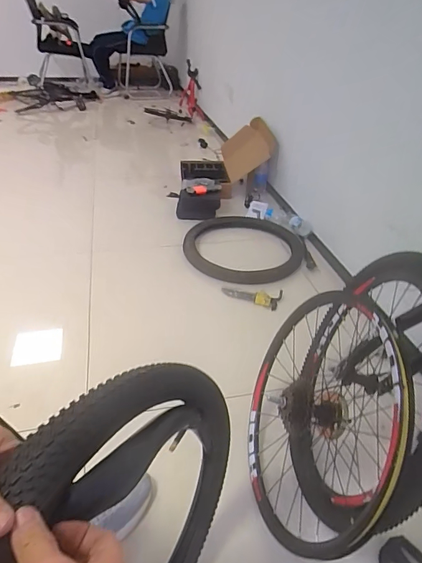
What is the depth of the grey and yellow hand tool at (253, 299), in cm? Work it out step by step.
Edge pixels: (222, 292), (282, 294)
Actual size parallel to the image plane ≈ 21.4 cm
Size in pixels = √((282 - 222)² + (294 - 292)²) = 60 px
Focal length ≈ 390 px
Depth = focal length · actual size / size in pixels = 390 · 21.4 / 60 = 139.1 cm
